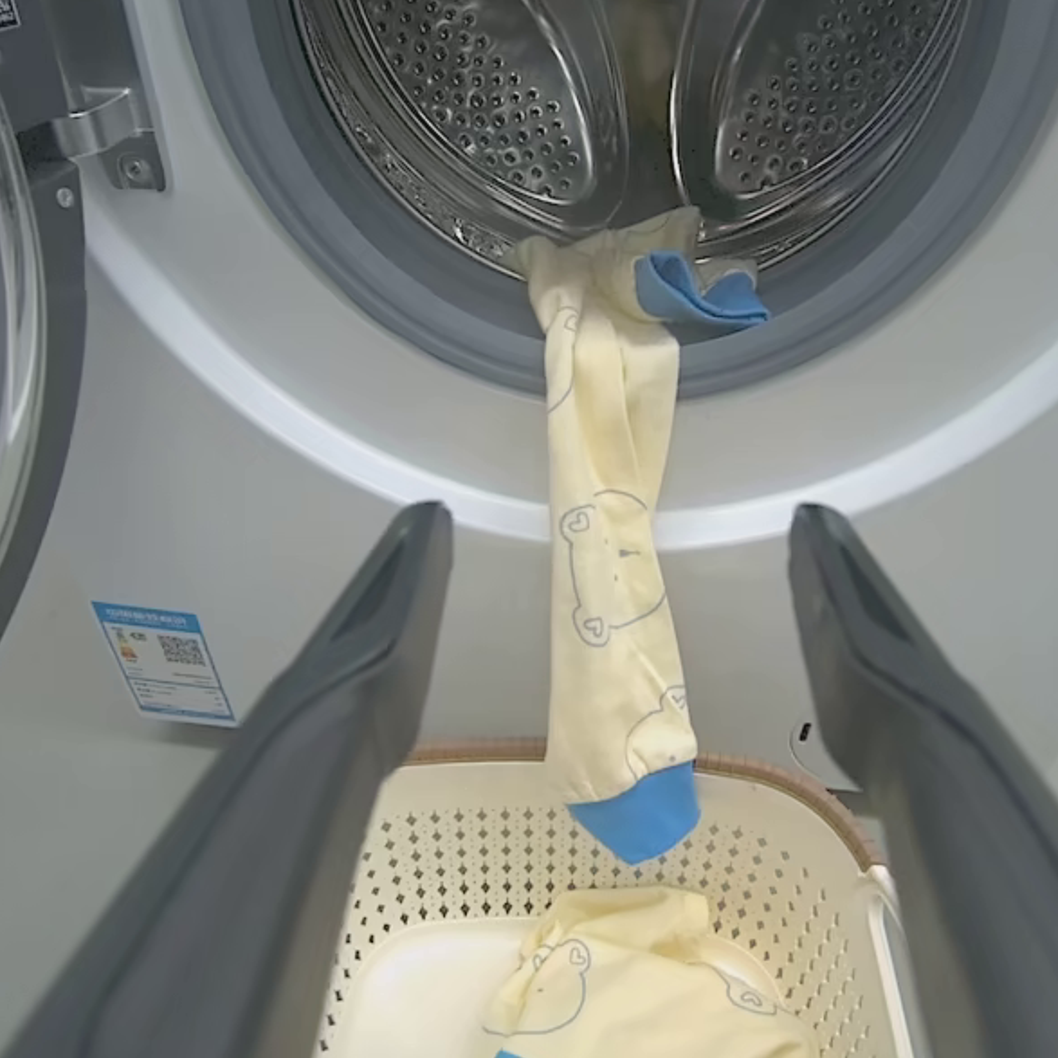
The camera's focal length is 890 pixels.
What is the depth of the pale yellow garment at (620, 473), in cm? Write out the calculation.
True size: about 25.2 cm
Edges: (606, 234), (640, 777)
Size in the image = sqrt((640 - 606)^2 + (777 - 234)^2) = 544 px
Distance from the camera = focal length * true size / size in the image = 890 * 25.2 / 544 = 41.2 cm
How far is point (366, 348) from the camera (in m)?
0.405
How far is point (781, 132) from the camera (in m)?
0.369
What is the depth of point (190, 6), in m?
0.321
